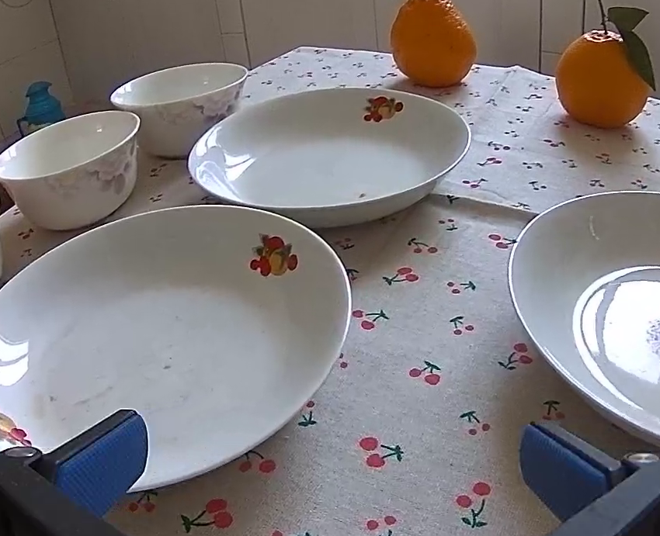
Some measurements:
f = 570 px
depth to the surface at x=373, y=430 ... 218 millimetres.
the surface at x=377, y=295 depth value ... 283 millimetres.
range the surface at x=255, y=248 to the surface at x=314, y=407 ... 98 millimetres.
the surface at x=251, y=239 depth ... 295 millimetres.
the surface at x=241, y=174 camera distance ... 387 millimetres.
